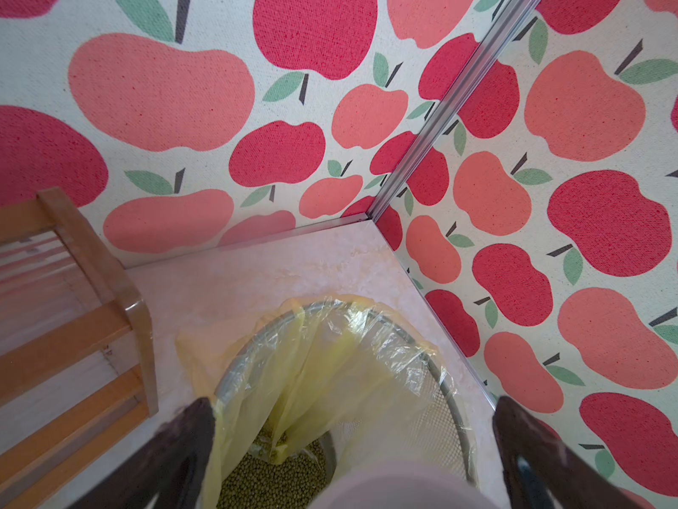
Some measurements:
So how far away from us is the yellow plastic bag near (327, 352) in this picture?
0.286 m

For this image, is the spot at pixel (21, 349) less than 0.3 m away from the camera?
yes

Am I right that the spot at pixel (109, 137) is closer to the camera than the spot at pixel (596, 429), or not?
yes

